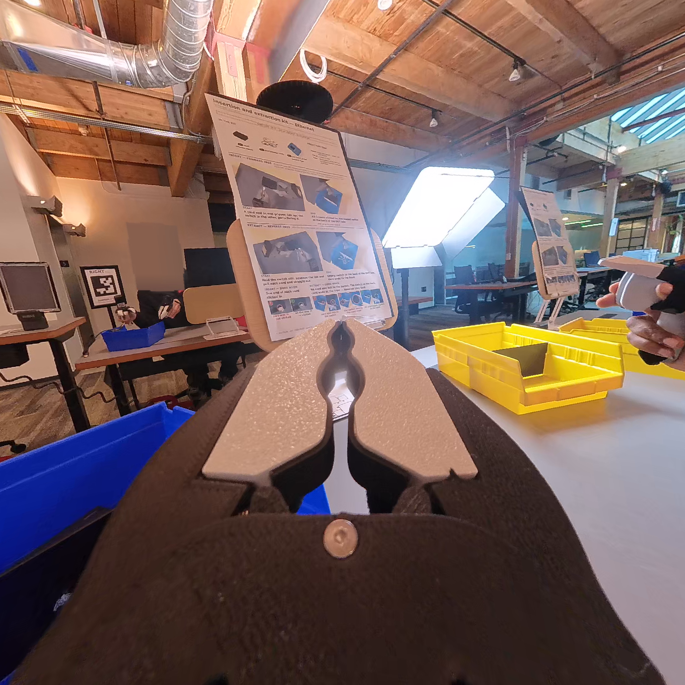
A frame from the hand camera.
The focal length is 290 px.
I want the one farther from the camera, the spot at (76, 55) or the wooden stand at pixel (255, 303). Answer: the spot at (76, 55)
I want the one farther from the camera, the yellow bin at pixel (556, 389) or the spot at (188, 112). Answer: the spot at (188, 112)
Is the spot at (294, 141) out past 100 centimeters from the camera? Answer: nope
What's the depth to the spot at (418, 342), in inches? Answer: 154.3 inches
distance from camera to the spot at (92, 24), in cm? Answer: 270.0 centimeters
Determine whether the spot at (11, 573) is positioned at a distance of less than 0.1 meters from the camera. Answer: nope
